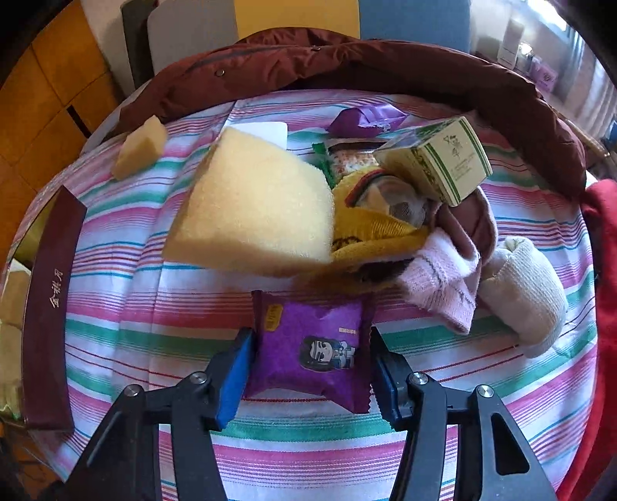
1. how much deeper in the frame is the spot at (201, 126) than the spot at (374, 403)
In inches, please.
4.8
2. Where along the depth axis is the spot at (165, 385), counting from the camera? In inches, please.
4.4
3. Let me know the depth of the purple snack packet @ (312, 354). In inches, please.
3.6
